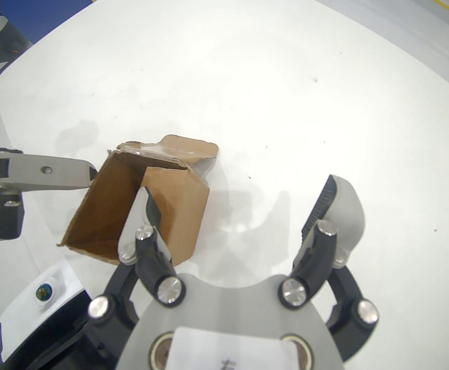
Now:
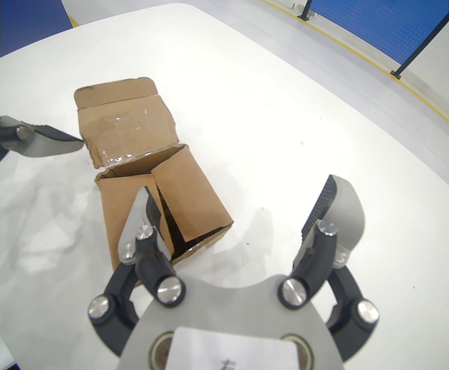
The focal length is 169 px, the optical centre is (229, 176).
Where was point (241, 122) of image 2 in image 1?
[248, 65]
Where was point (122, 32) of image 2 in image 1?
out of view
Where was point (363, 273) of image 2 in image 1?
[372, 209]
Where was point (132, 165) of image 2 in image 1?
moved
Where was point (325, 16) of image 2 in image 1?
out of view
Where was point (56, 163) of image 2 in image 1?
[91, 121]
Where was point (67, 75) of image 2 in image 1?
[91, 47]
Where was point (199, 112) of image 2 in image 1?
[206, 62]
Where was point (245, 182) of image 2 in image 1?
[249, 124]
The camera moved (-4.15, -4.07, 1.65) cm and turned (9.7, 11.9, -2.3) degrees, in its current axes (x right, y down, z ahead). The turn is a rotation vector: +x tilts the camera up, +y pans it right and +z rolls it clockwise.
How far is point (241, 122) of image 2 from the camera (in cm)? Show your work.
Match in image 1: (248, 65)
Lens distortion: small
With the camera's turn undone = (248, 65) rotated by (-9.7, -11.9, 2.3) degrees = (216, 103)
Disparity in x = 216 − 241 = -25 px
Pixels from centre = 216 − 229 = -13 px
Depth = (focal length × move right − pixels from centre × move ahead) / disparity = (169 × (-4.15) − (-13) × 1.65) / (-25) = (-701.35 − (-21.45)) / (-25) = -679.9 / (-25) = 27.2 cm
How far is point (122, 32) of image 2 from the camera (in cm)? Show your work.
Match in image 1: out of view, so can't triangulate
Estimated depth ≈ 33.4 cm
